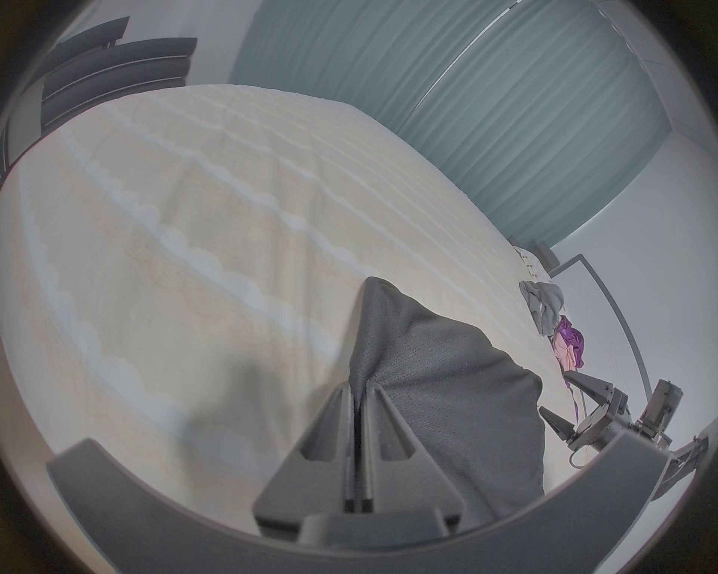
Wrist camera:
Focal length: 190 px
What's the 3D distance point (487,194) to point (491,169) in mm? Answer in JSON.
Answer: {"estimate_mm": 199}
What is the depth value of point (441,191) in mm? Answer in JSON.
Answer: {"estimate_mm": 575}
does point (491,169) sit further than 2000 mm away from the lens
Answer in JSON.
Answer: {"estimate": false}
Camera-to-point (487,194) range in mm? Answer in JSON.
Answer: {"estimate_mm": 1277}
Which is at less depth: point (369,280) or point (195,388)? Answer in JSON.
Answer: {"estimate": "point (195,388)"}
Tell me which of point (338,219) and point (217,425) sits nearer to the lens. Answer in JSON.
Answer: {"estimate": "point (217,425)"}
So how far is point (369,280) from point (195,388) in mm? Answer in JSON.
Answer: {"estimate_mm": 134}
